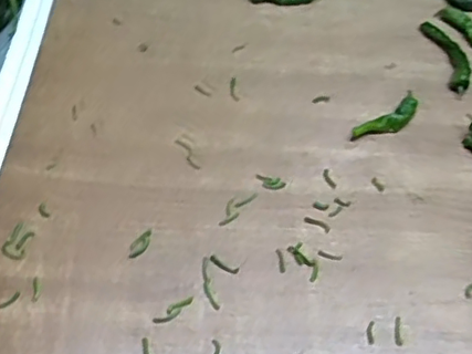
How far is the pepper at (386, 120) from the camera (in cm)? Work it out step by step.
Opposite edges: (351, 141), (416, 98)
Actual size ≈ 9.6 cm
Size in pixels = √((416 - 351)² + (141 - 98)²) = 78 px
Focal length ≈ 670 px
Depth = focal length × actual size / size in pixels = 670 × 9.6 / 78 = 82.5 cm
